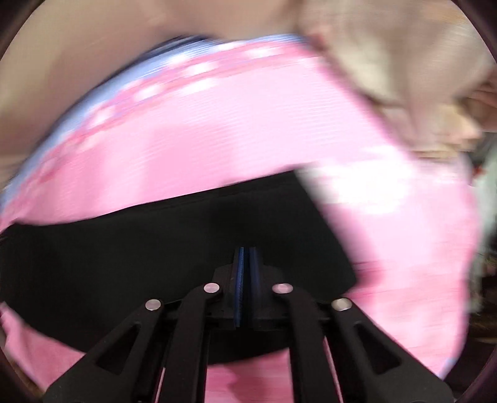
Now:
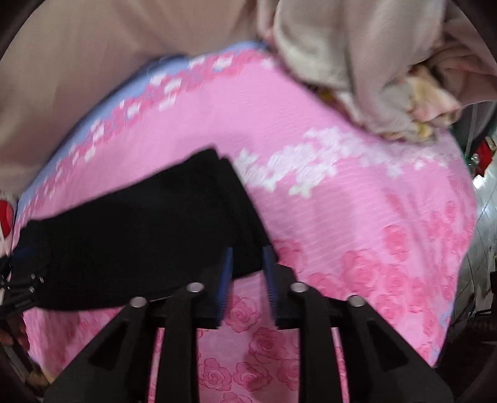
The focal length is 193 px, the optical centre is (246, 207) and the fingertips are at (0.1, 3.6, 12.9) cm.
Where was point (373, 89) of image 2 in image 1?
[428, 111]
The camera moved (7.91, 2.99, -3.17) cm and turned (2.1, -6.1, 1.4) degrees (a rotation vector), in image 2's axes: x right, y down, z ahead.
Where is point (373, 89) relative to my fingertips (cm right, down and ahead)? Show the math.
Match in image 1: (428, 111)
Lens distortion: too large to triangulate
Depth by eye ~ 16.2 cm
Right of the camera ~ 15.3 cm
Down from the camera ~ -14.3 cm
Offset = (right, down, depth) - fingertips = (15.3, -14.3, 16.2) - (0.1, 3.6, 12.9) = (15.2, -17.9, 3.3) cm
Between the fingers? no
